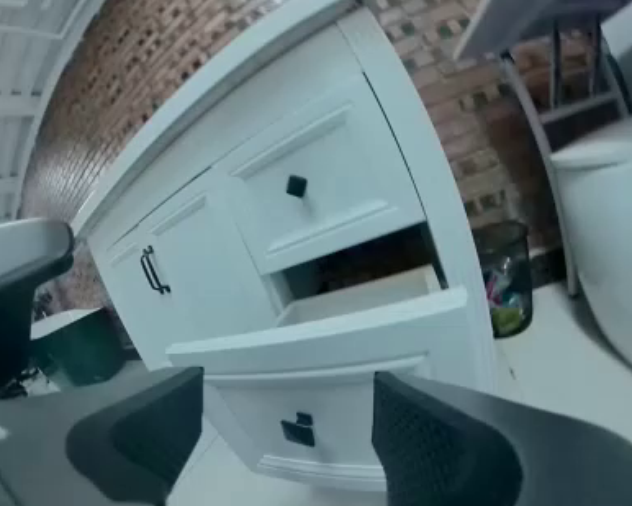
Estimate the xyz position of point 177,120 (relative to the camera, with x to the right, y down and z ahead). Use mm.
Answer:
(-238, -236, 362)

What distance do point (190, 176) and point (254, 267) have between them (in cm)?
21.6

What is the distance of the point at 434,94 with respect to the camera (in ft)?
2.019

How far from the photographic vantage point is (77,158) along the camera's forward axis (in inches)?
51.03

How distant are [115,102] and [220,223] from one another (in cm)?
139.7

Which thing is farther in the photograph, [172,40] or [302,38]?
[172,40]

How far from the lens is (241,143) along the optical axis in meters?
0.372

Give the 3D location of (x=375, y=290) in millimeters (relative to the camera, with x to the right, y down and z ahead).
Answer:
(90, 56, 368)

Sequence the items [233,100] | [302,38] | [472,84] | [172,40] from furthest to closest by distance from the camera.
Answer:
[172,40], [472,84], [233,100], [302,38]

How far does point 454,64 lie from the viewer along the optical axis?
0.572 meters

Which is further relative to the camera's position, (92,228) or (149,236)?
(92,228)

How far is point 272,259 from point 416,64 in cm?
69.9

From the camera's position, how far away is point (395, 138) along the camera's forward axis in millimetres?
305

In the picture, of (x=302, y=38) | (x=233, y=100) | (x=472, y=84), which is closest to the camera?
(x=302, y=38)

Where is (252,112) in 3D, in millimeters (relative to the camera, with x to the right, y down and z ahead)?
(-95, -223, 350)

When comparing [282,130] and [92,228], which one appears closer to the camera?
[282,130]

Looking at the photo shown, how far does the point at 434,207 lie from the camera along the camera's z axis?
0.311m

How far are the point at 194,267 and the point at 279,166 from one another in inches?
11.40

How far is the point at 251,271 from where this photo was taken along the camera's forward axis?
0.437m

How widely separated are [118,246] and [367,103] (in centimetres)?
70.6

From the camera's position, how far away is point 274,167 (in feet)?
1.208

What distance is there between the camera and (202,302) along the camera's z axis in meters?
0.508

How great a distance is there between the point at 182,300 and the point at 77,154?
72.81 inches
